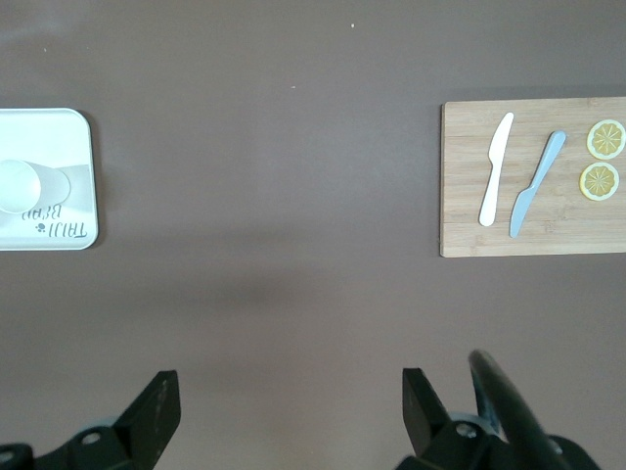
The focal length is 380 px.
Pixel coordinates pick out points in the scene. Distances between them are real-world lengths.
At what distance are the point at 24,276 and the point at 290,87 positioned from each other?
53.4 centimetres

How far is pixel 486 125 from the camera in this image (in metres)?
0.572

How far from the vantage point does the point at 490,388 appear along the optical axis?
0.121 meters

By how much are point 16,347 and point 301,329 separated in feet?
1.593

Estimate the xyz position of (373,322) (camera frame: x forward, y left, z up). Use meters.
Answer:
(0.625, -0.095, -0.142)

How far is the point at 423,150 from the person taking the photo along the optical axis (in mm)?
590

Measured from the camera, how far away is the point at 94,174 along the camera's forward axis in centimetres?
59.9

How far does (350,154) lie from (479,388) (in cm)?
49.6

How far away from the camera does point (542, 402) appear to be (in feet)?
2.098

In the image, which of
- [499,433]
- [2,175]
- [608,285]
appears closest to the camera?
[499,433]

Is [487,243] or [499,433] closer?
[499,433]

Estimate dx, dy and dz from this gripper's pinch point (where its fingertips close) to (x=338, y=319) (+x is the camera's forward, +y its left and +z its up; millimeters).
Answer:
(461, -50, -77)

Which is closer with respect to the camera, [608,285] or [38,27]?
[38,27]

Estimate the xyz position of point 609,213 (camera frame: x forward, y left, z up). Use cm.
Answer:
(58.8, -46.2, 3.6)

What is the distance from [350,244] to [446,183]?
17.6cm

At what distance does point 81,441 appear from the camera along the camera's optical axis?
10.2cm

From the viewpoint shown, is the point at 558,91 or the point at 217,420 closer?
the point at 558,91

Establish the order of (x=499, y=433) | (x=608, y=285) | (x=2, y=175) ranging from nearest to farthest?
(x=499, y=433), (x=2, y=175), (x=608, y=285)

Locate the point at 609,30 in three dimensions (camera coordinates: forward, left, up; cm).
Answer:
(56.4, -44.2, 30.8)

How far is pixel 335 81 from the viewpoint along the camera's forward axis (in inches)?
22.76

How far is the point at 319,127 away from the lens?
587 millimetres

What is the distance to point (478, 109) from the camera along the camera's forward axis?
1.869ft

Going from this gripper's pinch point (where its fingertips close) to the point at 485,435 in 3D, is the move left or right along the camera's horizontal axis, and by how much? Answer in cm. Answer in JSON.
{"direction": "right", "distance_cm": 5.7}

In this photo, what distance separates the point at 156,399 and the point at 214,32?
582mm

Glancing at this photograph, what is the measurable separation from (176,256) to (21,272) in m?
0.263

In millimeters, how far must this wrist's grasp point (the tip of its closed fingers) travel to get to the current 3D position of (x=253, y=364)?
505

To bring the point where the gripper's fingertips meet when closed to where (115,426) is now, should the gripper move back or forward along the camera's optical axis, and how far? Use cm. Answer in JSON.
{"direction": "back", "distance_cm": 4.9}
